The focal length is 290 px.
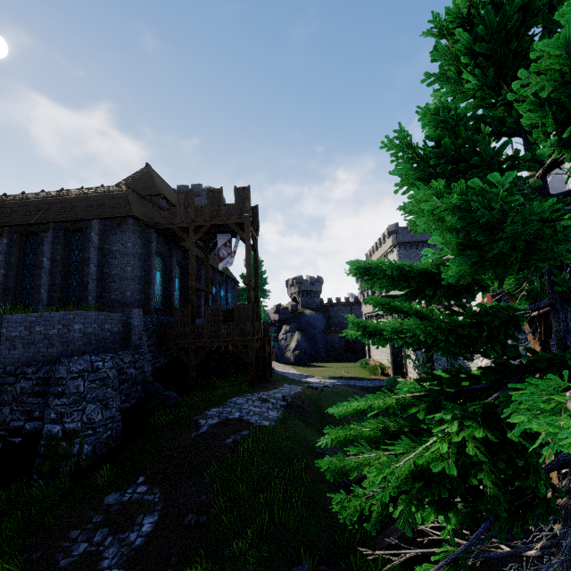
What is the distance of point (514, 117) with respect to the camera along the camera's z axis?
3.44m

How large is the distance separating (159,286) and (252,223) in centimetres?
826

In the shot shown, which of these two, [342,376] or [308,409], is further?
[342,376]

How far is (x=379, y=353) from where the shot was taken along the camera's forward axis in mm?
41750

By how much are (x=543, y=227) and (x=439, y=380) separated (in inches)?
84.3

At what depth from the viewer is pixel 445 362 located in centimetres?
2170

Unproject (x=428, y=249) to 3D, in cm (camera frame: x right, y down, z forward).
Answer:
(132, -33, 263)

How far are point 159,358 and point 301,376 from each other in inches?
961

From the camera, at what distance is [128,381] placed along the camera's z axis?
1382 centimetres

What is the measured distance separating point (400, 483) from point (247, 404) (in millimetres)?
12722

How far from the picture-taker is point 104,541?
295 inches

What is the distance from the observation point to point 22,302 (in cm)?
1753

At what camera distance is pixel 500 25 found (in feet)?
9.83

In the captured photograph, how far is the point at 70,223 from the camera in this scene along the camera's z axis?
17406mm

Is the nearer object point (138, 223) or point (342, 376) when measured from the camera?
point (138, 223)

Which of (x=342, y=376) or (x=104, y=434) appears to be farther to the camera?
(x=342, y=376)

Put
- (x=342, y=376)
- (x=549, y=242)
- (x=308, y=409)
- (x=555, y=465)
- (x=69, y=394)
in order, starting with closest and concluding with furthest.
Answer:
(x=549, y=242) → (x=555, y=465) → (x=69, y=394) → (x=308, y=409) → (x=342, y=376)

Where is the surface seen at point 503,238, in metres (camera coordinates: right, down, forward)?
(1.90, -0.41, 2.49)

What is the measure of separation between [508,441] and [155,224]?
20995mm

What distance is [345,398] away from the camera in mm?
23141

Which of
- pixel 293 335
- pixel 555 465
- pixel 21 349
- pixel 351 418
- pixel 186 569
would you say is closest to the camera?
pixel 555 465

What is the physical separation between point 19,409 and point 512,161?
16.4 metres

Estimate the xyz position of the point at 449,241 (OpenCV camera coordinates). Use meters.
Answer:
(1.50, -0.40, 2.61)
